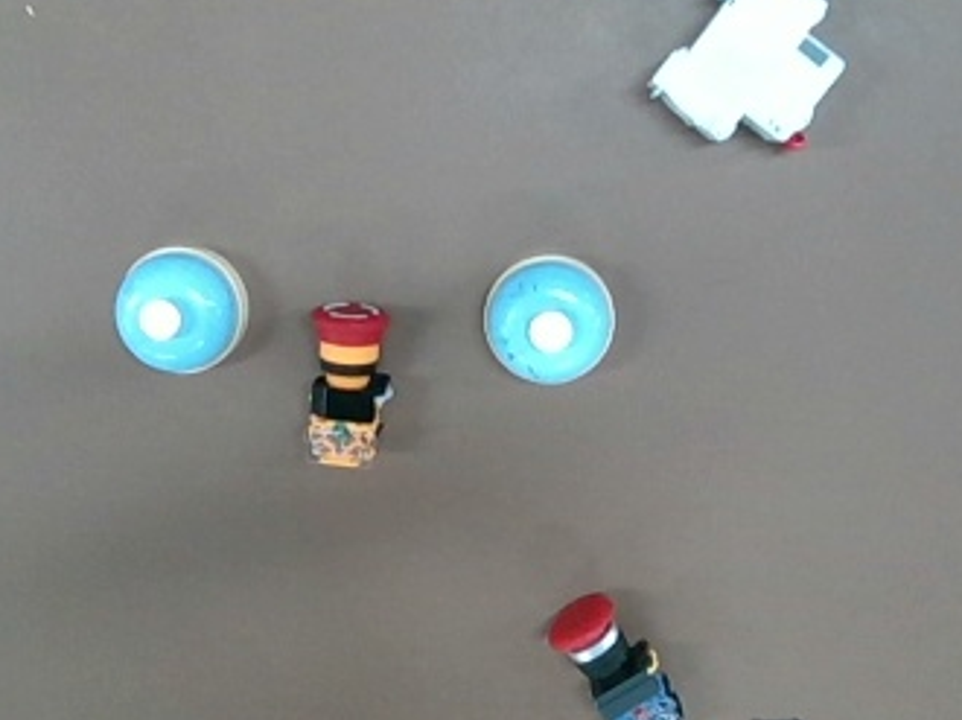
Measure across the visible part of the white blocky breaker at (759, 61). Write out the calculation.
Actual size ≈ 5.9 cm
Edges: (710, 24), (814, 103)
Size in pixels = √((814 − 710)² + (103 − 24)²) = 131 px
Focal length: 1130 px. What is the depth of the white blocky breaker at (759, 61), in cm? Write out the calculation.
Distance from the camera = focal length × actual size ÷ size in pixels = 1130 × 5.9 ÷ 131 = 50.9 cm
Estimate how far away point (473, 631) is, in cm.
59.6
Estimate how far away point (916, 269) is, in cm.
55.2
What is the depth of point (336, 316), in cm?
54.5
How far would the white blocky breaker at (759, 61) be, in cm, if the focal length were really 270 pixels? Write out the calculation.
Distance from the camera = focal length × actual size ÷ size in pixels = 270 × 5.9 ÷ 131 = 12.2 cm
